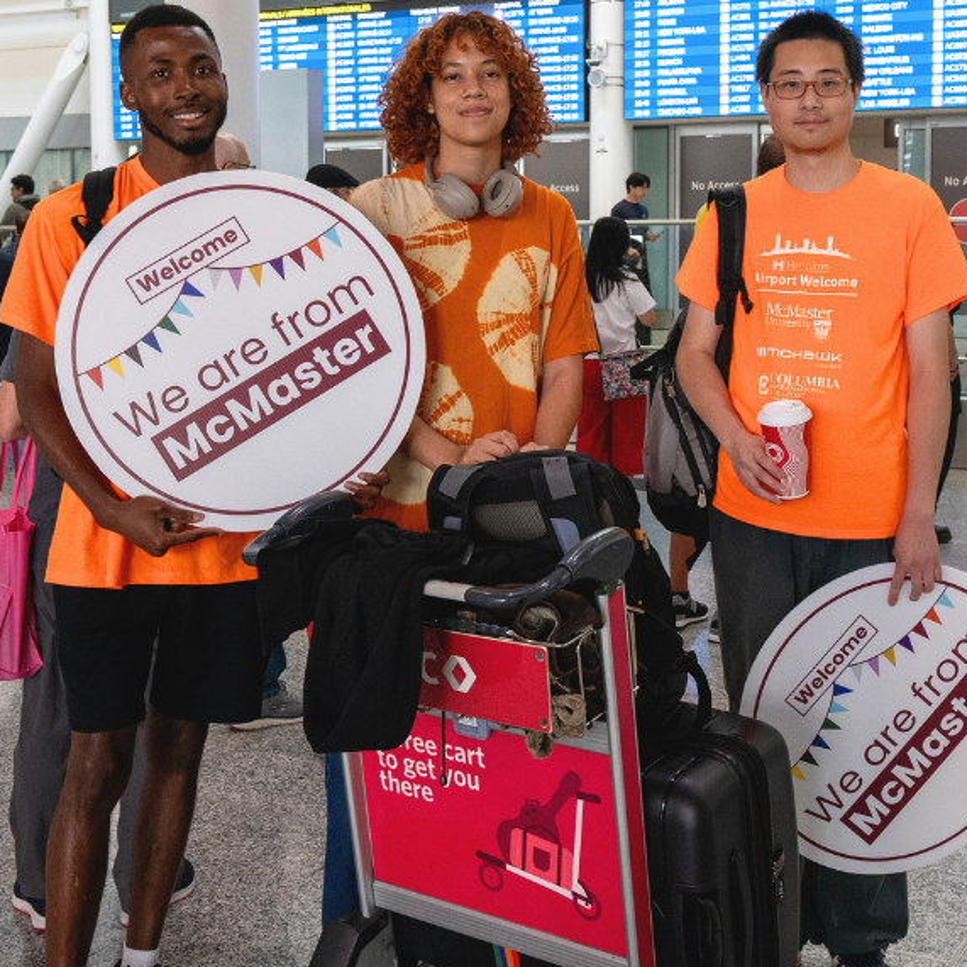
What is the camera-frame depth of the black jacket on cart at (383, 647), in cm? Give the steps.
Edges: (256, 561), (555, 561)
Physical size across the view: about 37.4 cm
Size in pixels = 555 - 256 = 299 px
Focal length: about 1460 px
Depth = focal length * physical size / size in pixels = 1460 * 37.4 / 299 = 182.6 cm
